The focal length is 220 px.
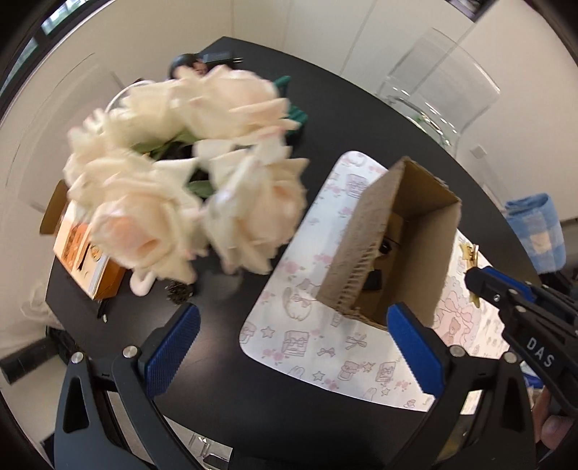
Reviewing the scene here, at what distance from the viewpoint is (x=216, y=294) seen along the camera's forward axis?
298 millimetres

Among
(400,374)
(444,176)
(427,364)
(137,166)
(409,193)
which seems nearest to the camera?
(427,364)

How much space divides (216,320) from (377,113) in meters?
0.481

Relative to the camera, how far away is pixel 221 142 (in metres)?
0.127

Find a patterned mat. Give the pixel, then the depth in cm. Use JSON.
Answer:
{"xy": [318, 347], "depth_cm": 30.8}

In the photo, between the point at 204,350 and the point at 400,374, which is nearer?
the point at 204,350

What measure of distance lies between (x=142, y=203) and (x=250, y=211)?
60 millimetres

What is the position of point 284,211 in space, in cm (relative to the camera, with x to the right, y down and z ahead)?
(-0.5, -1.5, 12.3)

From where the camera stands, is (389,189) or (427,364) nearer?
(427,364)

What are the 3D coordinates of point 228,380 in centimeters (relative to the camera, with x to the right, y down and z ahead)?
(-10.0, 21.7, 28.1)

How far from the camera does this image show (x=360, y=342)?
31.8 cm

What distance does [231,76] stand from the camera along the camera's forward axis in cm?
11.1

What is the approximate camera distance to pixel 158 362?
0.213 feet

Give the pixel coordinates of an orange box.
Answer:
(87, 260)

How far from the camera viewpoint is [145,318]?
275mm

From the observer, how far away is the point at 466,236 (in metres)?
0.380

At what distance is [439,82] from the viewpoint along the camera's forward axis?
625 millimetres

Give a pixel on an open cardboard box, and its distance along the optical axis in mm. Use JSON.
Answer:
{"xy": [365, 235], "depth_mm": 241}

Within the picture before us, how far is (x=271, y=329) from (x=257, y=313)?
0.103ft
